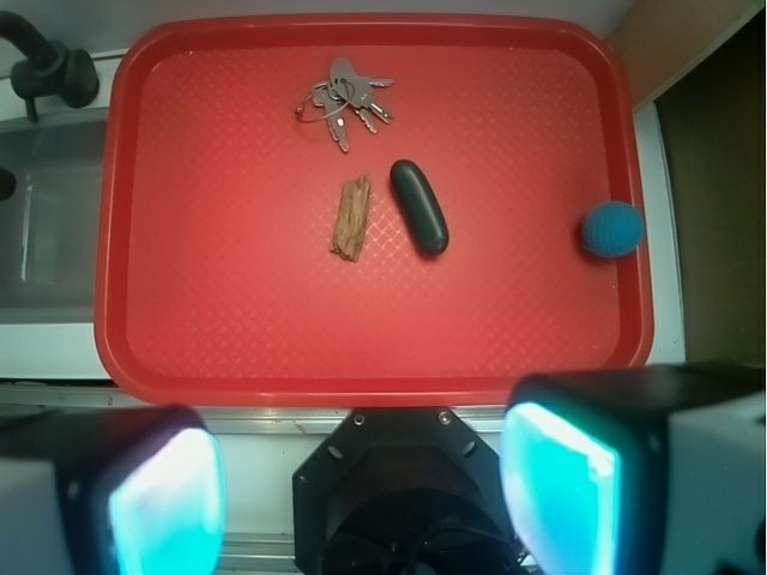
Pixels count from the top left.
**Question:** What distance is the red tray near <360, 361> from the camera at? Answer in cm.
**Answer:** Looks like 28.4 cm.

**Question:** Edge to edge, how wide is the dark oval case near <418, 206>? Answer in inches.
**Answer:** About 1.0 in across.

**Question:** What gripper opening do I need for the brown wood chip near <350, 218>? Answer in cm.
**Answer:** 2.1 cm

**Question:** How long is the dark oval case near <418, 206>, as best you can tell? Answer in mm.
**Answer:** Around 71 mm, longest side.

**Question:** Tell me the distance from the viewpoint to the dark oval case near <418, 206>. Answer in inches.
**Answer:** The camera is 10.8 in from the dark oval case near <418, 206>.

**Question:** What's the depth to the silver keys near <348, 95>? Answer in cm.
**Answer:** The camera is 29.7 cm from the silver keys near <348, 95>.

